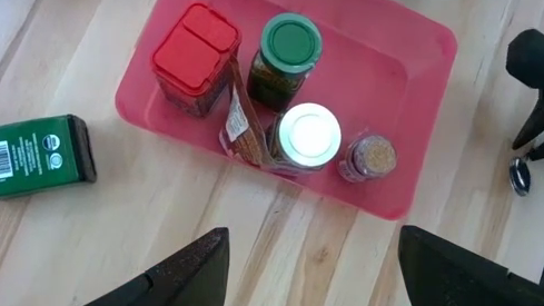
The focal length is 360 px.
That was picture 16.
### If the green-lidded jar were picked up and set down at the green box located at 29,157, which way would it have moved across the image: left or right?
Left

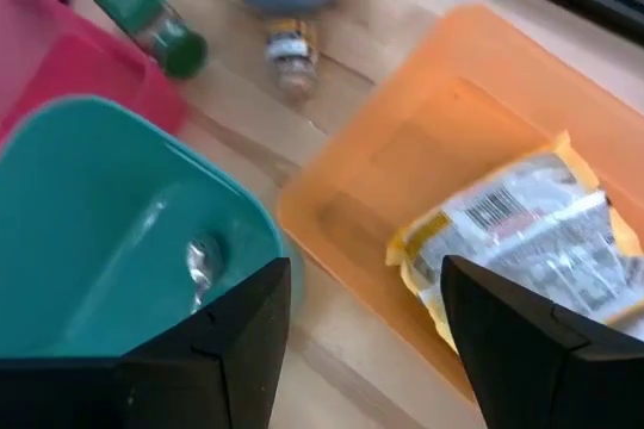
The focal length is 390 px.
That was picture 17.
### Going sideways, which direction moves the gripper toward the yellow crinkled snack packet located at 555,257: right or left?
Right

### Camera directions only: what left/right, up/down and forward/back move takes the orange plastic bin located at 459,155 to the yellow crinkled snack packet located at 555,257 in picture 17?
3.0 centimetres right, then 6.9 centimetres down, then 7.8 centimetres back

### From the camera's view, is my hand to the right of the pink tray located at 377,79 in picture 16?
No

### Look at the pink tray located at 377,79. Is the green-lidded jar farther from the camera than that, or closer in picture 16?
Closer

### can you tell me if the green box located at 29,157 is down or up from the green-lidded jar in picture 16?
Down

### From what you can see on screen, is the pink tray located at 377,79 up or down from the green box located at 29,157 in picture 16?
Up

